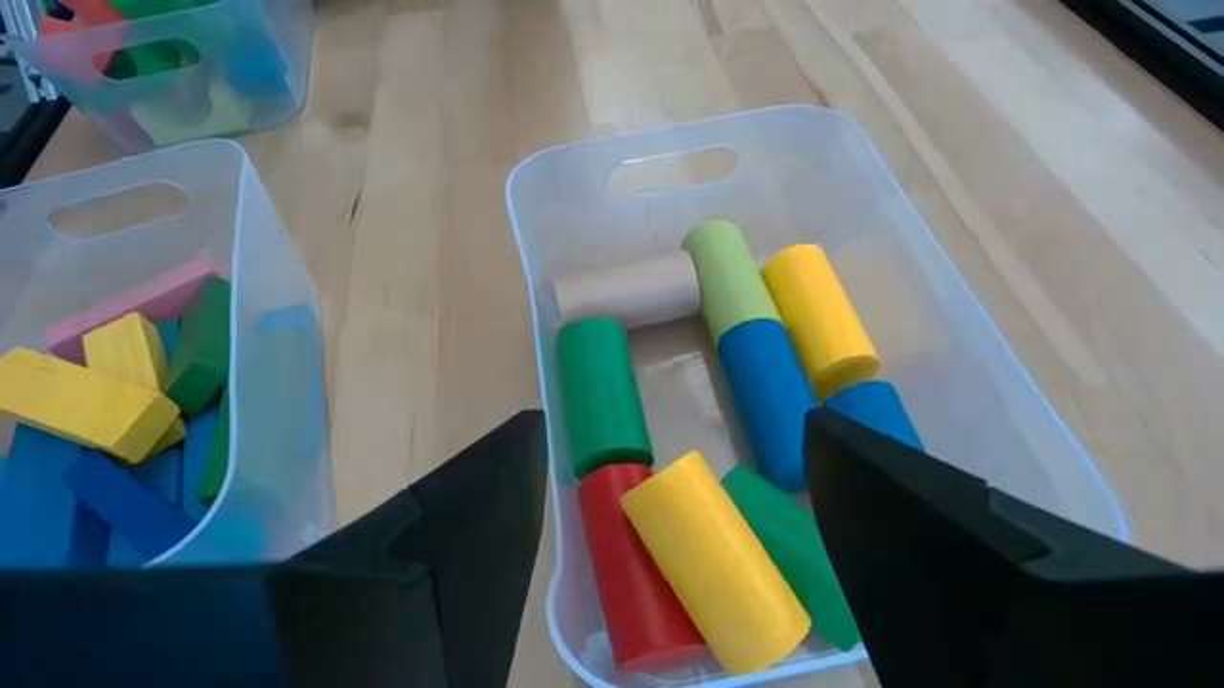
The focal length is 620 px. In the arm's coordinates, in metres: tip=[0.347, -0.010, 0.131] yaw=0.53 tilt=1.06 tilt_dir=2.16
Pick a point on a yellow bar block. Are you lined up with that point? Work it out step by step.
Yellow bar block: at (720, 572)
Where the gripper would land if it went straight down: (683, 623)
Offset right in the image ≈ 0.011 m
Offset up in the image ≈ 0.010 m
Image right, in the arm's axes = (cos(yaw), sin(yaw)) = (cos(0.53), sin(0.53)) = (0.863, 0.506)
Image up, in the arm's axes = (-sin(yaw), cos(yaw)) = (-0.506, 0.863)
Move = offset right * image right + offset up * image up = 0.011 * (0.863, 0.506) + 0.010 * (-0.506, 0.863) = (0.004, 0.014) m
Target = tip + move = (0.347, -0.010) + (0.004, 0.014) = (0.351, 0.004) m
Length of the move = sqrt(0.004^2 + 0.014^2) = 0.015 m
Lined up (within 0.02 m)? 0.015 < 0.02, so yes
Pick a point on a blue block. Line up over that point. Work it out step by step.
Blue block: at (767, 381)
Where the gripper would land if it went straight down: (683, 623)
Offset right in the image ≈ 0.036 m
Offset up in the image ≈ 0.085 m
Image right, in the arm's axes = (cos(yaw), sin(yaw)) = (cos(0.53), sin(0.53)) = (0.863, 0.506)
Image up, in the arm's axes = (-sin(yaw), cos(yaw)) = (-0.506, 0.863)
Move = offset right * image right + offset up * image up = 0.036 * (0.863, 0.506) + 0.085 * (-0.506, 0.863) = (-0.012, 0.092) m
Target = tip + move = (0.347, -0.010) + (-0.012, 0.092) = (0.335, 0.082) m
Length of the move = sqrt((-0.012)^2 + 0.092^2) = 0.093 m
Already lined up (within 0.02 m)? 0.093 >= 0.02, so no
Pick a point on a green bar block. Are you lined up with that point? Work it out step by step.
Green bar block: at (779, 518)
Where the gripper would land if it went straight down: (683, 623)
Offset right in the image ≈ 0.033 m
Offset up in the image ≈ 0.032 m
Image right, in the arm's axes = (cos(yaw), sin(yaw)) = (cos(0.53), sin(0.53)) = (0.863, 0.506)
Image up, in the arm's axes = (-sin(yaw), cos(yaw)) = (-0.506, 0.863)
Move = offset right * image right + offset up * image up = 0.033 * (0.863, 0.506) + 0.032 * (-0.506, 0.863) = (0.012, 0.044) m
Target = tip + move = (0.347, -0.010) + (0.012, 0.044) = (0.359, 0.034) m
Length of the move = sqrt(0.012^2 + 0.044^2) = 0.046 m
Lined up (within 0.02 m)? 0.046 >= 0.02, so no
